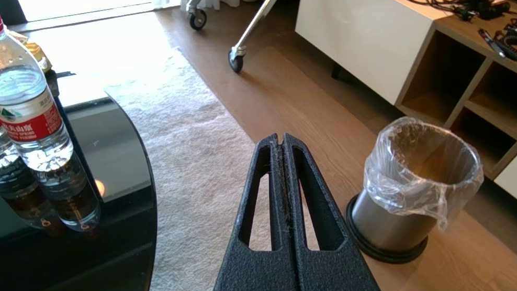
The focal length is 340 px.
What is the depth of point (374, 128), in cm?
127.7
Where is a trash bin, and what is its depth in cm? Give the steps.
Location: (424, 167)
Edges: (379, 260), (445, 129)
Size in the image = √((445 − 379)² + (260 − 129)²) = 147 px
True size ≈ 36.2 cm
Depth = focal length × true size / size in the image = 340 × 36.2 / 147 = 83.7 cm
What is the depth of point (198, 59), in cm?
150.9
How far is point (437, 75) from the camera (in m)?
1.142
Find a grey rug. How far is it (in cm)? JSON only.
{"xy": [198, 142], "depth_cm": 114.6}
